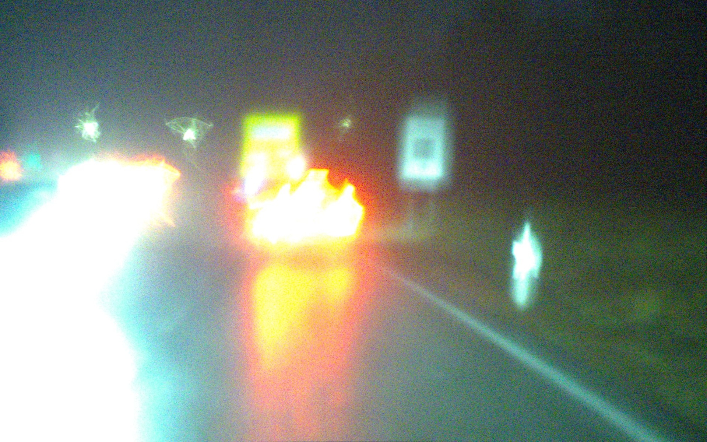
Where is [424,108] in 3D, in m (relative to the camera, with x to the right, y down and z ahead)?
(2.09, -3.06, 35.99)

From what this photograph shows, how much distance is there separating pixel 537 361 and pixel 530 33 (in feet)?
82.9

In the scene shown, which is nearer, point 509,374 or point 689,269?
point 509,374

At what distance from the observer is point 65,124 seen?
68.5 metres

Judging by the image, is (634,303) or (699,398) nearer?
(699,398)

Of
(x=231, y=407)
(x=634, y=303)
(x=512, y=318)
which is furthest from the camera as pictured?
(x=634, y=303)

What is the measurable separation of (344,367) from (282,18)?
70.2 meters

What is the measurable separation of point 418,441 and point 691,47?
1611 cm

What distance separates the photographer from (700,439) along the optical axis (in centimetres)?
787

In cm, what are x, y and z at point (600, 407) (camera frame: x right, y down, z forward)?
(181, 138, 919)

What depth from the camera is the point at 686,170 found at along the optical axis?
81.4 ft

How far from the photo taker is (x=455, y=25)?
3561cm

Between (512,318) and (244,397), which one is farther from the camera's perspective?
(512,318)

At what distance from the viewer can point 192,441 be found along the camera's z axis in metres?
7.77

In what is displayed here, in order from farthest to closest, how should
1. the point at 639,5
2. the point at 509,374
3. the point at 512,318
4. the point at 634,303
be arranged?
the point at 639,5 > the point at 634,303 > the point at 512,318 > the point at 509,374

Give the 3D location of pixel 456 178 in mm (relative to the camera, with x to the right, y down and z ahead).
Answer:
(3011, -1078, 36011)

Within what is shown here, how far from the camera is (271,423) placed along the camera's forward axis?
830 centimetres

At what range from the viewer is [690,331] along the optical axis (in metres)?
15.0

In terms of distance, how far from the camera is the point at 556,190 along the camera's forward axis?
1412 inches

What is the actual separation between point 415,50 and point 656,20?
11.4m

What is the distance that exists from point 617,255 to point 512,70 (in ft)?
39.9

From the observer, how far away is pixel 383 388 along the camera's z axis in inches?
386

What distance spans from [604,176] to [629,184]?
271 centimetres
